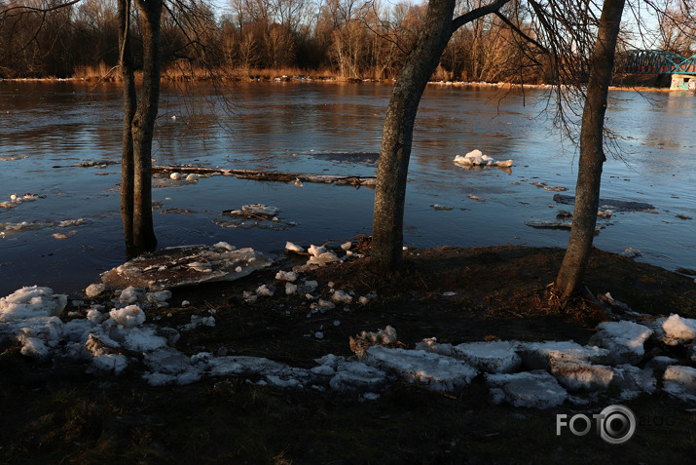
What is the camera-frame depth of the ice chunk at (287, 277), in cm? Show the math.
Edge pixels: (275, 275), (297, 277)
Real span across the line of sight ≈ 29.3 cm
Span in pixels = √((297 - 275)² + (277 - 275)²) = 22 px
Focal length ≈ 510 px
Depth = focal length × real span / span in pixels = 510 × 29.3 / 22 = 679.2 cm
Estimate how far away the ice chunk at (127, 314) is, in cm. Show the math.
Edge pixels: (110, 318), (143, 311)
Real span across the line of sight ≈ 33.5 cm
Span in pixels = √((143 - 110)² + (318 - 311)²) = 34 px
Depth = focal length × real span / span in pixels = 510 × 33.5 / 34 = 502.5 cm
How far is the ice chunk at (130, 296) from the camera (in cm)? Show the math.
Edge pixels: (119, 295), (137, 295)
Real span across the line of sight ≈ 21.9 cm
Span in pixels = 137 - 119 = 18 px
Depth = focal length × real span / span in pixels = 510 × 21.9 / 18 = 620.5 cm
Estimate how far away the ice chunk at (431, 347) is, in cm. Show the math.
Edge pixels: (415, 344), (453, 352)
Real span across the line of sight ≈ 33.7 cm
Span in pixels = √((453 - 415)² + (352 - 344)²) = 39 px
Depth = focal length × real span / span in pixels = 510 × 33.7 / 39 = 440.7 cm
